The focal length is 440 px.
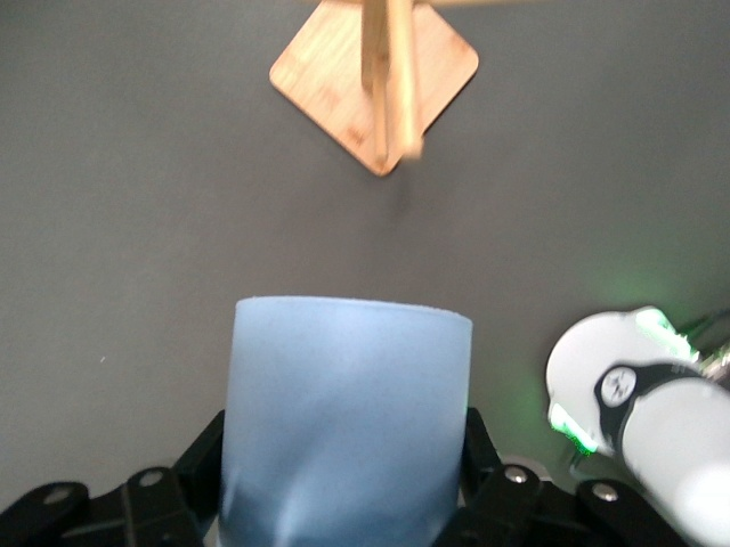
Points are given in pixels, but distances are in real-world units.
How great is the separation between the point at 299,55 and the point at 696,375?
1.625 ft

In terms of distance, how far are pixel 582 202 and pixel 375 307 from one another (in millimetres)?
476

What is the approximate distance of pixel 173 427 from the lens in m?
0.56

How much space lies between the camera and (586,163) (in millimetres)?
494

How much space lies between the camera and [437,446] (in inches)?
4.47

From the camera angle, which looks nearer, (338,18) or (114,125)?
(338,18)

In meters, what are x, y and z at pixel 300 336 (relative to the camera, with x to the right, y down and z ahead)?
(-0.017, 0.015, 0.108)

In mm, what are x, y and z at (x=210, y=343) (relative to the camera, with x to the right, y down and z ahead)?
(-190, 83, 531)

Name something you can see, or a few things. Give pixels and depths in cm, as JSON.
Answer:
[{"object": "cup", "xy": [348, 415], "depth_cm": 10.4}]

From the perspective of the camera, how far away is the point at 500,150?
1.598ft

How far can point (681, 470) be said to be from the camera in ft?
1.12

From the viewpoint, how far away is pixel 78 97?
460 millimetres

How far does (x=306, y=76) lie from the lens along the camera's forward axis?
1.484 feet

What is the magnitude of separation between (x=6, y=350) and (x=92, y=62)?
1.159 feet

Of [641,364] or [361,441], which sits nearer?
[361,441]

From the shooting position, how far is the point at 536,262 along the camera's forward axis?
52.0 centimetres

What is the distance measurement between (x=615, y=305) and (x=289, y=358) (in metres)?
0.54

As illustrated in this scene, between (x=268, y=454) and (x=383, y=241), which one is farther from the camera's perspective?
(x=383, y=241)
